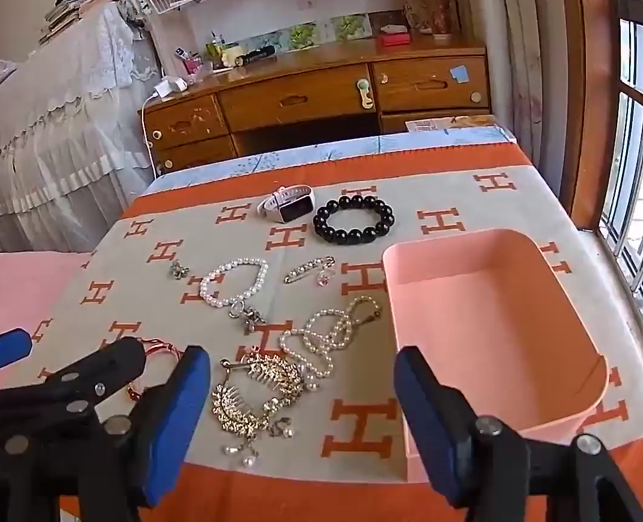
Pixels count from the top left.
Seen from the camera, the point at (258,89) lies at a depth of 105 cm.
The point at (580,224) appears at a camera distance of 80 cm.
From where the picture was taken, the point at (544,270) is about 25 cm away.
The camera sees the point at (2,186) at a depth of 142 cm.
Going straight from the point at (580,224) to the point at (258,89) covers 102 cm.
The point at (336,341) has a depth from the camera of 30 cm.
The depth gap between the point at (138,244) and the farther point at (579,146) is 18 cm.
